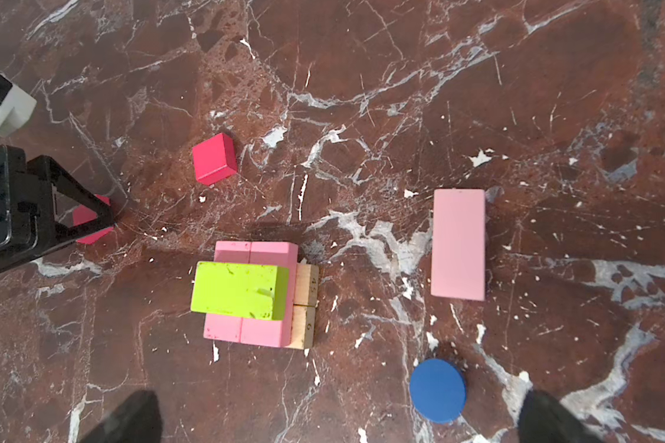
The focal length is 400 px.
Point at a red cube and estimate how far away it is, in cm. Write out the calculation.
Position in the image: (213, 156)
Edge pixels: (194, 168), (234, 150)
Span in the image = √((234 − 194)² + (168 − 150)²) = 44 px
True span ≈ 3.5 cm
Distance = focal length × true span / span in the image = 400 × 3.5 / 44 = 31.8 cm
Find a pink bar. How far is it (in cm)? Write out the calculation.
Position in the image: (457, 204)
Edge pixels: (432, 244), (484, 245)
Span in the image = √((484 − 432)² + (245 − 244)²) = 52 px
True span ≈ 2.9 cm
Distance = focal length × true span / span in the image = 400 × 2.9 / 52 = 22.3 cm
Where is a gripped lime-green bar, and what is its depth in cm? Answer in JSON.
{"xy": [237, 288], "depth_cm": 24.7}
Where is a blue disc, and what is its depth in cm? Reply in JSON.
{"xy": [438, 389], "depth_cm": 21.8}
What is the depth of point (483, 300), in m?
0.235
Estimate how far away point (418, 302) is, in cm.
24.9
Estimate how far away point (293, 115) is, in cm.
32.1
